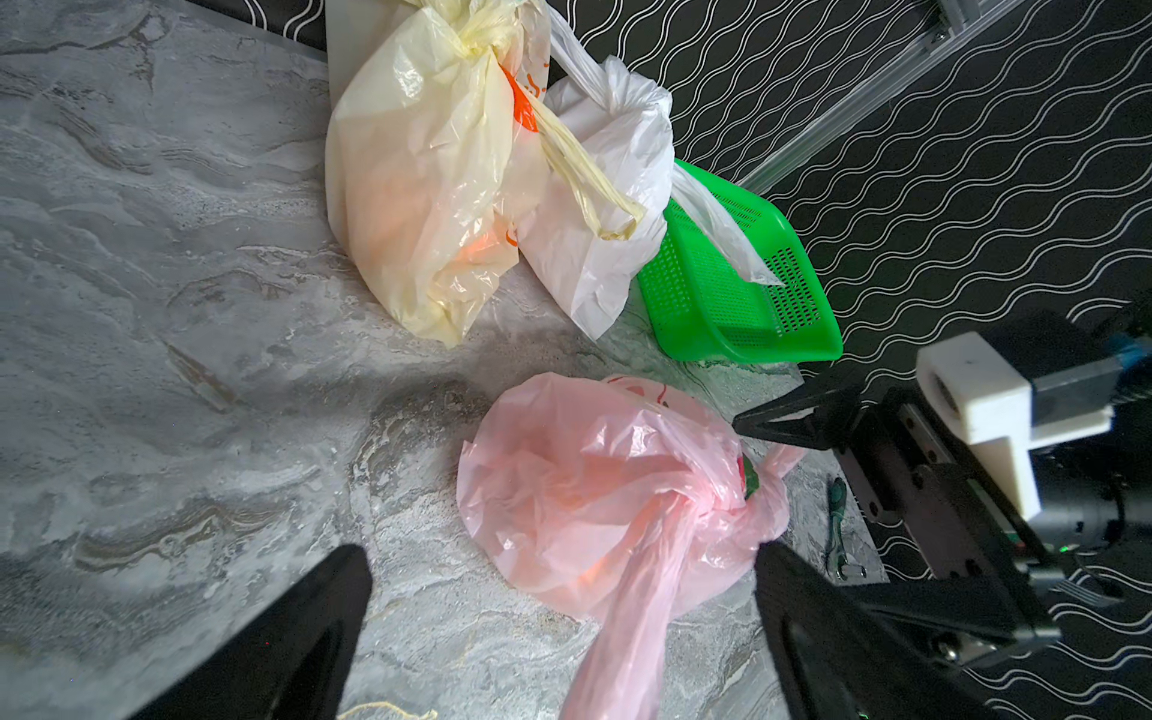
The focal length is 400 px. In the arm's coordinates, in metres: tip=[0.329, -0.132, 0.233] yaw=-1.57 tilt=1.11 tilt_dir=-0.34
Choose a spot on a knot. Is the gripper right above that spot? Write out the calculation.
Knot: at (709, 499)
Going straight down, the gripper lands at: (369, 588)
Offset right in the image ≈ 0.127 m
Offset up in the image ≈ 0.035 m
Image right, in the arm's axes = (cos(yaw), sin(yaw)) = (cos(-1.57), sin(-1.57)) = (0.001, -1.000)
Image up, in the arm's axes = (-sin(yaw), cos(yaw)) = (1.000, 0.001)
Move = offset right × image right + offset up × image up = 0.127 × (0.001, -1.000) + 0.035 × (1.000, 0.001) = (0.035, -0.127) m
Goal = tip + move = (0.329, -0.132) + (0.035, -0.127) = (0.364, -0.259) m
Length of the move = √(0.035² + (-0.127)²) = 0.132 m
Lined up (within 0.02 m)? 0.132 ≥ 0.02, so no
